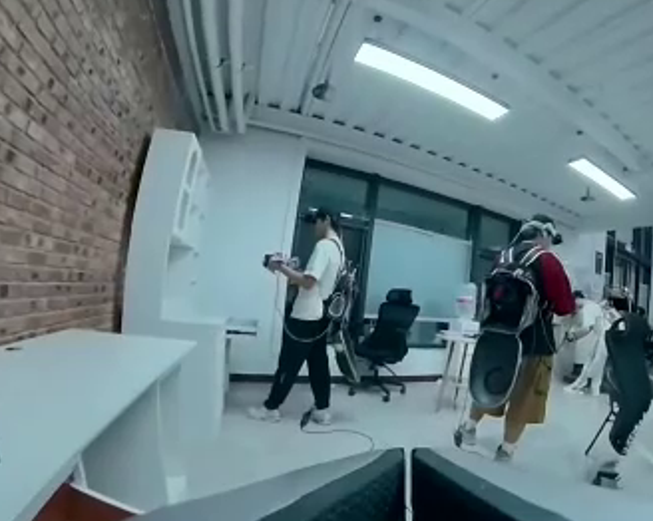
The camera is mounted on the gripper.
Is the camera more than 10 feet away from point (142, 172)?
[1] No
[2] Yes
1
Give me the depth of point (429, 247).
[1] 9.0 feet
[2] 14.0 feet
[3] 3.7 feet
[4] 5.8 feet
2
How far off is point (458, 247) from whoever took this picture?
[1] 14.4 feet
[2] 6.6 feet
1
